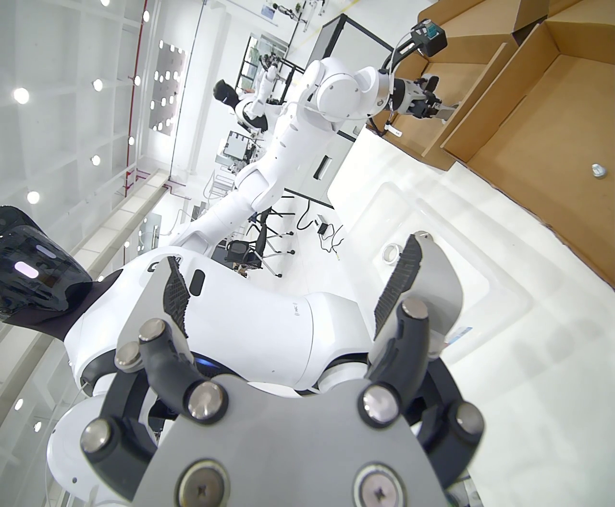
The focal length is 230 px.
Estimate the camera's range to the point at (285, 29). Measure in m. 4.320
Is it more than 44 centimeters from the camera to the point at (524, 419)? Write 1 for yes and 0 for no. 0
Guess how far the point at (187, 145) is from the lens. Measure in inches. 230.4
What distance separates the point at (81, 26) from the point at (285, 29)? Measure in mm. 3482
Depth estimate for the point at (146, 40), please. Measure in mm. 4472
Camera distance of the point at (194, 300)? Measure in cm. 42.7
